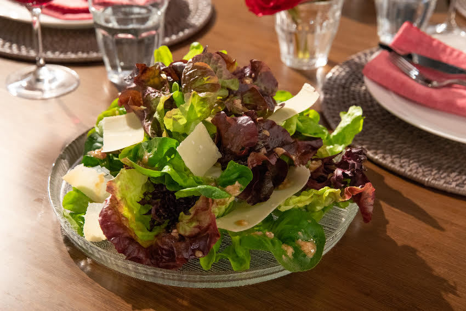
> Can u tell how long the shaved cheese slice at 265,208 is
My estimate is 8.4 cm.
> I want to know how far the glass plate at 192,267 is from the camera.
Depth: 62.3 cm.
